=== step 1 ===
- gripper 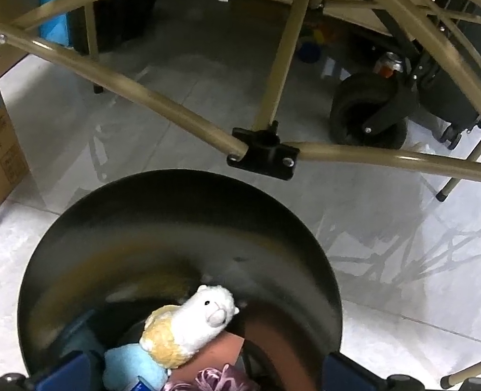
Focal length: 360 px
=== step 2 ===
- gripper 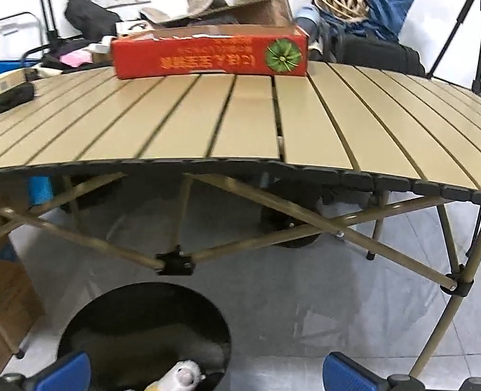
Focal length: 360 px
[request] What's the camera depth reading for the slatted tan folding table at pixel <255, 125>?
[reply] The depth of the slatted tan folding table at pixel <255, 125> is 35.5 cm.
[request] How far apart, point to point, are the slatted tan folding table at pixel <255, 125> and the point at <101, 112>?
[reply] The distance separating the slatted tan folding table at pixel <255, 125> and the point at <101, 112> is roughly 20.6 cm.
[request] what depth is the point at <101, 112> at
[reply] Looking through the camera, the point at <101, 112> is about 42.7 cm away.
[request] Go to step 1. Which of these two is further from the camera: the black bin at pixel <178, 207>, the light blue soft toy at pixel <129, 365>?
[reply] Of the black bin at pixel <178, 207> and the light blue soft toy at pixel <129, 365>, the one sitting further away is the light blue soft toy.
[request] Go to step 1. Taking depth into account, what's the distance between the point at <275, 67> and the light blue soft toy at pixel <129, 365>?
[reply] The light blue soft toy at pixel <129, 365> lies at a distance from the point at <275, 67> of about 35.5 cm.
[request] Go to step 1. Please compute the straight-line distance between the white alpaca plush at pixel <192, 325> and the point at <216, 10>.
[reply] The actual distance between the white alpaca plush at pixel <192, 325> and the point at <216, 10> is close to 113.2 cm.
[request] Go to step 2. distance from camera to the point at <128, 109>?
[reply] Seen from the camera, the point at <128, 109> lies at a depth of 42.7 cm.
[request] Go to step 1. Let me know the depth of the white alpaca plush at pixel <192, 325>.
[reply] Along the camera's viewing axis, the white alpaca plush at pixel <192, 325> is 36.6 cm out.
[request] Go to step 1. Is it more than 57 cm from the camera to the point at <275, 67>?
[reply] No.
